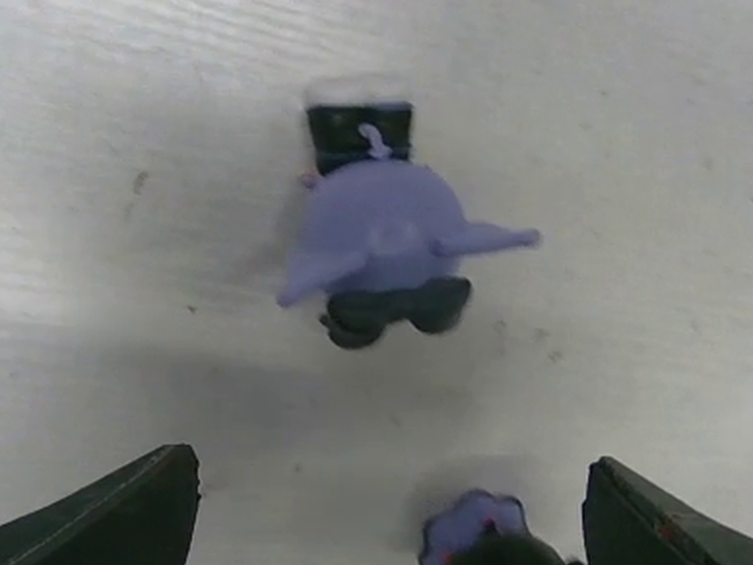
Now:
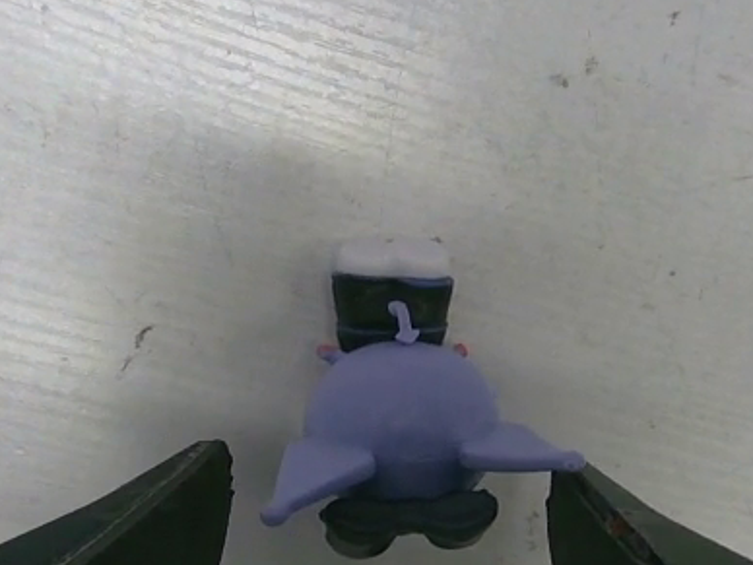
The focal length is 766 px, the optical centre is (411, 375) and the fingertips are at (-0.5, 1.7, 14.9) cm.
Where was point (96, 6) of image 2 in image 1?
out of view
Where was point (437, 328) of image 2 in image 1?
[403, 148]
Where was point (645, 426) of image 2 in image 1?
[590, 232]
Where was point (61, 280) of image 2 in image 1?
[59, 136]
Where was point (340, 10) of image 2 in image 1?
out of view
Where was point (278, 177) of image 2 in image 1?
[248, 24]
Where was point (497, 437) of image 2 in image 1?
[467, 233]
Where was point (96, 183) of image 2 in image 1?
[83, 43]
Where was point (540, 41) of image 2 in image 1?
out of view
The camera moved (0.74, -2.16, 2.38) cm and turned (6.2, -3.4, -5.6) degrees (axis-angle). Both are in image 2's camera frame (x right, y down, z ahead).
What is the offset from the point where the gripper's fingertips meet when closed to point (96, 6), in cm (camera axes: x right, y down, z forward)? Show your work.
Same point in image 1: out of view, so can't triangulate
Estimated depth ≈ 13.5 cm
Right of the camera = (x − centre x) × depth / focal length = (96 − 411) × 13.5 / 766 = -5.6 cm
Down from the camera = (y − centre y) × depth / focal length = (6 − 375) × 13.5 / 766 = -6.5 cm
From the fingertips = (right, down, depth) − fingertips = (-5.6, -6.5, 13.5) − (-0.5, 1.7, 14.9) = (-5.1, -8.2, -1.4) cm
Between the fingers? no
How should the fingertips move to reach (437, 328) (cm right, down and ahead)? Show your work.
Same point in image 1: (403, 148)
Lens distortion: small
Without the rotation = (403, 148) rotated by (-6.2, 3.4, 5.6) degrees = (466, 238)
Shift in y = 238 − 328 = -90 px
Pixels from centre = 238 − 375 = -137 px
Depth = (focal length × move down − pixels from centre × move ahead) / shift = (766 × (-2.16) − (-137) × 2.38) / (-90) = (-1654.56 − (-326.06)) / (-90) = -1328.5 / (-90) = 14.8 cm
Right of the camera = (x − centre x) × depth / focal length = (437 − 411) × 14.8 / 766 = 0.5 cm
Down from the camera = (y − centre y) × depth / focal length = (328 − 375) × 14.8 / 766 = -0.9 cm
From the fingertips = (right, down, depth) − fingertips = (0.5, -0.9, 14.8) − (-0.5, 1.7, 14.9) = (1.0, -2.6, -0.1) cm
Between the fingers? no
